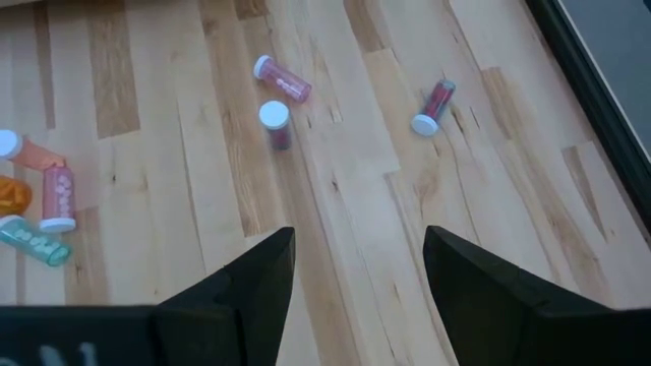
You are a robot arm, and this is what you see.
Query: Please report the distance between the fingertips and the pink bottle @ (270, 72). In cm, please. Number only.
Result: 30.2
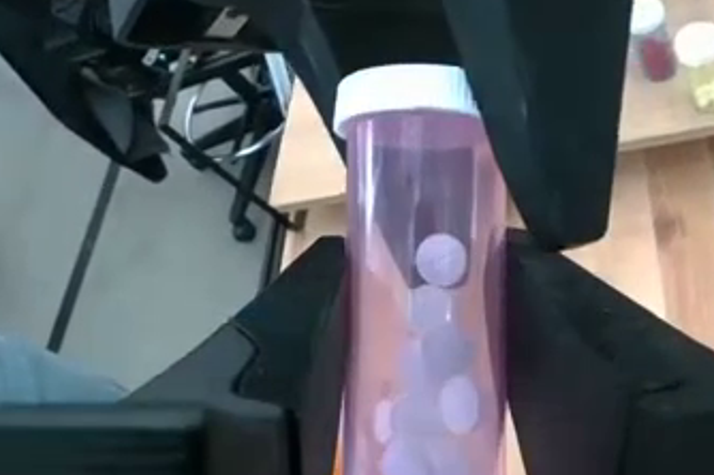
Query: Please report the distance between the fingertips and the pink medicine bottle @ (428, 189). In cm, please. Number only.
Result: 1.7
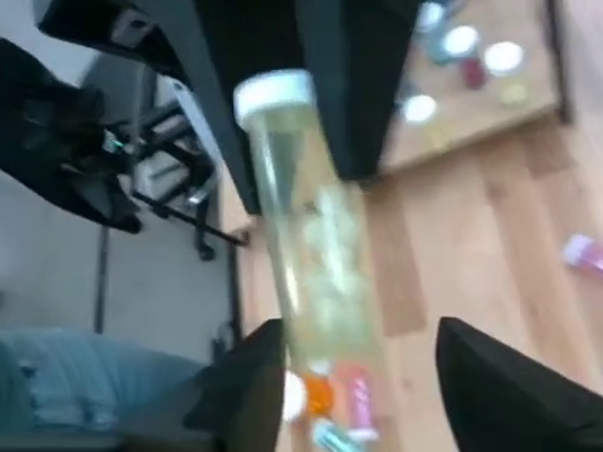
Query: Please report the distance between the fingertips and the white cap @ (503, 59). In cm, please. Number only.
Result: 35.1
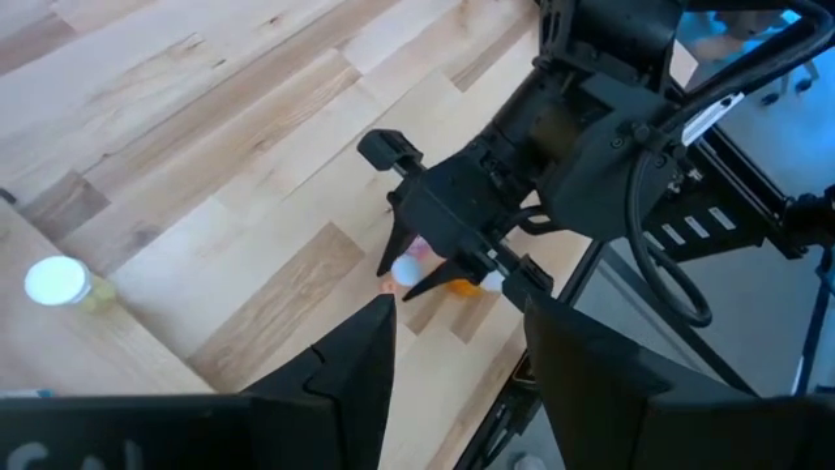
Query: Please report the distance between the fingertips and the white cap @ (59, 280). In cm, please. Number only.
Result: 23.3
